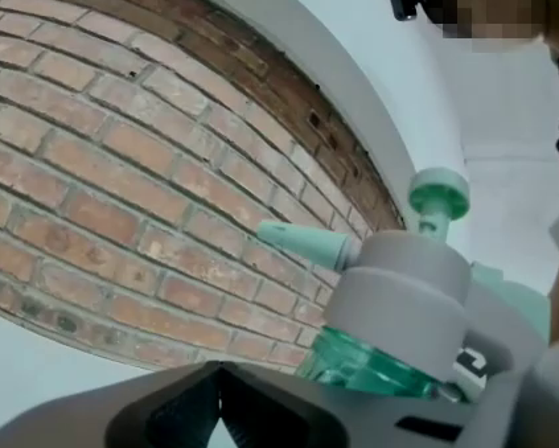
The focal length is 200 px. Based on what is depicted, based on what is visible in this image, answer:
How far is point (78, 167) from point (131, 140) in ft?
0.28

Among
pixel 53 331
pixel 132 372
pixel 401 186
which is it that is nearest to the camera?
pixel 53 331

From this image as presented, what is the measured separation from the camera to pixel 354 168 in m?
0.59

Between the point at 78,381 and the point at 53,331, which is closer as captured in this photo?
the point at 78,381

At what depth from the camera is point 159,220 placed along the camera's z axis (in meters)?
0.26

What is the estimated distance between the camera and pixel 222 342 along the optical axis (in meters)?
0.33

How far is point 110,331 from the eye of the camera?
201 millimetres

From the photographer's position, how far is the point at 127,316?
8.73 inches

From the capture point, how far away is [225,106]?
1.112ft

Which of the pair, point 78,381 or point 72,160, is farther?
point 72,160

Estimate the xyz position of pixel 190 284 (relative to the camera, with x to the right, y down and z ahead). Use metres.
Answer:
(-0.142, 0.098, 0.292)

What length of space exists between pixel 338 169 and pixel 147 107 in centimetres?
45.0

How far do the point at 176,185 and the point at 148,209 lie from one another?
0.187 feet

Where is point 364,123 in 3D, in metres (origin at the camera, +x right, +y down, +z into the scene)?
(0.216, -0.251, 0.497)

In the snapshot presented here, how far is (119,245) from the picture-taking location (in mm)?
224

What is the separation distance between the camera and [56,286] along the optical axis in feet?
0.52

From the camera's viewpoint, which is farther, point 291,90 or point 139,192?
point 291,90

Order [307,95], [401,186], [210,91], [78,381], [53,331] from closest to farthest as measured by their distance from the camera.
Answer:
1. [78,381]
2. [53,331]
3. [210,91]
4. [307,95]
5. [401,186]

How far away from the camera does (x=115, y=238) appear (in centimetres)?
22.1

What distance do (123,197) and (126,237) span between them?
5.9 cm

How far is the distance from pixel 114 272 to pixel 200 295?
0.477 ft

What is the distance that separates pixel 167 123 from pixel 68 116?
5.99 inches

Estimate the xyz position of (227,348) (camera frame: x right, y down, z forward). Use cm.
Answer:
(-9.2, 24.4, 33.4)
